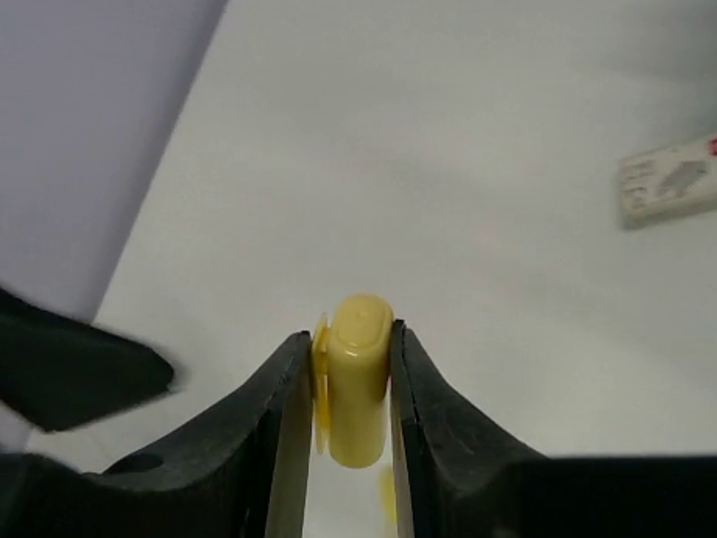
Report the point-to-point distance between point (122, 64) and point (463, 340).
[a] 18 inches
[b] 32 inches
a
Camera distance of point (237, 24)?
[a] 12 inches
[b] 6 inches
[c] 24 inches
c
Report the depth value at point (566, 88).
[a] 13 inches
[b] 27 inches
a
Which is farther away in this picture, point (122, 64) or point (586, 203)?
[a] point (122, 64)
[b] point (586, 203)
a
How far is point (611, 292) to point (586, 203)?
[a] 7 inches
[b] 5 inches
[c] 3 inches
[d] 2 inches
d
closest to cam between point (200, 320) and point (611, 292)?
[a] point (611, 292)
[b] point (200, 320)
a
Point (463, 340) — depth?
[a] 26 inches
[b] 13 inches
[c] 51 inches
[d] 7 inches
b
